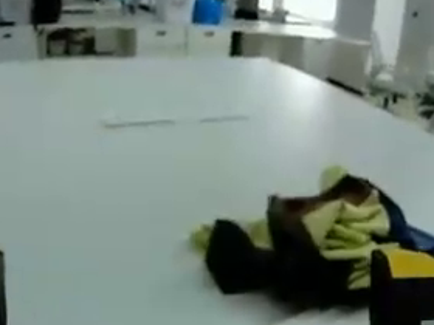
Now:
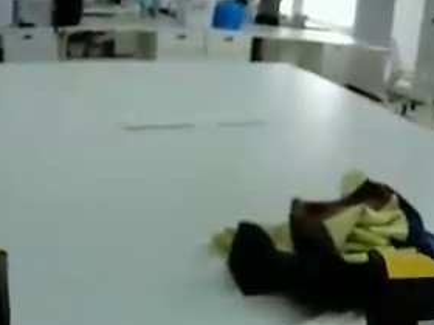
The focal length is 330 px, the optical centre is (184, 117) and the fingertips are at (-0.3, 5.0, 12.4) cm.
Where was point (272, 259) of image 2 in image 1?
[250, 256]
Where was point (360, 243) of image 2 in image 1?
[340, 239]
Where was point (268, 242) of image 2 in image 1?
[246, 239]
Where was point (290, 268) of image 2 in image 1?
[269, 264]
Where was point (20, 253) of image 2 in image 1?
[13, 252]
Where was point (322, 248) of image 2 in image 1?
[300, 244]
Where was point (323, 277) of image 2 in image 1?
[300, 273]
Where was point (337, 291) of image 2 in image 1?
[317, 288]
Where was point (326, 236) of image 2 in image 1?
[305, 232]
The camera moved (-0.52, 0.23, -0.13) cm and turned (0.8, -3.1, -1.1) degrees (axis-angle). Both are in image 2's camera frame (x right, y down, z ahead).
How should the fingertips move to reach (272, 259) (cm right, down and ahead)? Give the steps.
Same point in image 1: (250, 256)
Lens distortion: too large to triangulate
Depth by eye ~ 26.1 cm
Right of the camera ~ 7.6 cm
Down from the camera ~ 12.4 cm
From the fingertips = (right, down, depth) - fingertips = (7.6, 12.4, 26.1) - (-0.3, 5.0, 12.4) = (7.9, 7.4, 13.7) cm
Is that point where the fingertips would close? no
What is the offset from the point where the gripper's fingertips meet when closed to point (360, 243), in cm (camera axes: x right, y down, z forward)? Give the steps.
Same point in image 1: (340, 239)
Lens distortion: too large to triangulate
Depth by eye ~ 25.6 cm
Right of the camera ~ 16.1 cm
Down from the camera ~ 11.7 cm
From the fingertips = (right, down, depth) - fingertips = (16.1, 11.7, 25.6) - (-0.3, 5.0, 12.4) = (16.4, 6.7, 13.2) cm
Is that point where the fingertips would close? no
